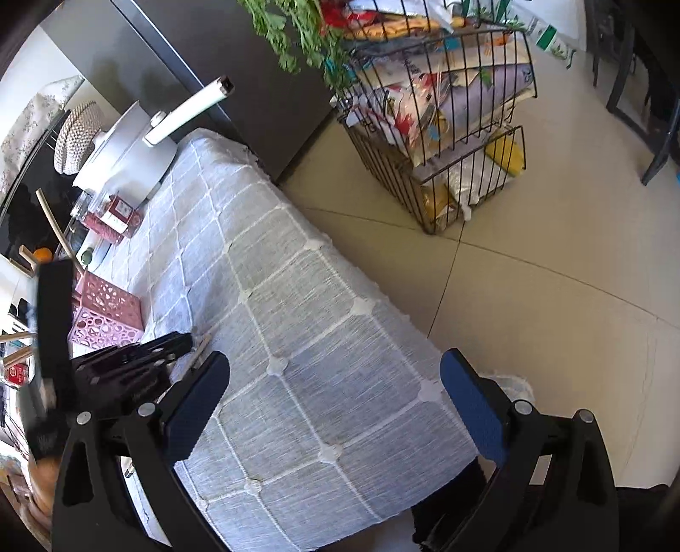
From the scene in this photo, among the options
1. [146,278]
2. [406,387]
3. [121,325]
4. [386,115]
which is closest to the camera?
[406,387]

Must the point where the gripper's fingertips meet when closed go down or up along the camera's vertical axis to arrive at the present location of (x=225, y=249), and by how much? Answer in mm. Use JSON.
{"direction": "up", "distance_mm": 69}

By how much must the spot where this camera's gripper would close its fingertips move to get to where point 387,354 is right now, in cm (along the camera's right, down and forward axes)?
(3.1, 0.9, 2.6)

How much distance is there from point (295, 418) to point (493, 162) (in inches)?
21.59

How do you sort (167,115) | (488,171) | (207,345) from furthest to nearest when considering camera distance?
(488,171), (167,115), (207,345)

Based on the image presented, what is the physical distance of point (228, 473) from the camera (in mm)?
153

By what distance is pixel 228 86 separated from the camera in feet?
1.061

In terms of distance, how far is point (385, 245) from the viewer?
0.568m

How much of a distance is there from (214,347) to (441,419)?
0.189 metres

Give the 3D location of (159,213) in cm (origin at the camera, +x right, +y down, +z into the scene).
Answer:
(-31.7, -12.2, 38.4)

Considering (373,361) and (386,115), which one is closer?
(373,361)

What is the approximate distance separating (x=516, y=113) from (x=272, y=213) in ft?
2.897

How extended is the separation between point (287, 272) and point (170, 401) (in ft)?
0.500

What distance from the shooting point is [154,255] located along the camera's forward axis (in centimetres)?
33.2

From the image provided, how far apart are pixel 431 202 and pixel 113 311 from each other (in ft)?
1.644

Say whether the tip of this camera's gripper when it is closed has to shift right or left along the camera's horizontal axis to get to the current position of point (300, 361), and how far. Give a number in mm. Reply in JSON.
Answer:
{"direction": "left", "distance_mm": 25}

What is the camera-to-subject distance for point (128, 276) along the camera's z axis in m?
0.350

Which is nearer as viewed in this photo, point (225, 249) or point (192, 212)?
point (225, 249)

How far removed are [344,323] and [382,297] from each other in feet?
0.113

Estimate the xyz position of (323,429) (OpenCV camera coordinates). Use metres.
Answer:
(-0.008, 0.096, 0.148)

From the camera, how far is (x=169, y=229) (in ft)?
1.120

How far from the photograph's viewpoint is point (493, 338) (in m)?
0.418

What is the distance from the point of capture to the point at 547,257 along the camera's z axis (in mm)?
416

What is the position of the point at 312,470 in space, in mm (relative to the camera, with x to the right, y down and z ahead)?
(-15, 124, 137)

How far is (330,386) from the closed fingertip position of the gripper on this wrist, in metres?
0.044

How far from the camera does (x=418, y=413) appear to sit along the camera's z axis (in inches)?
5.25

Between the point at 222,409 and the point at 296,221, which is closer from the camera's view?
the point at 222,409
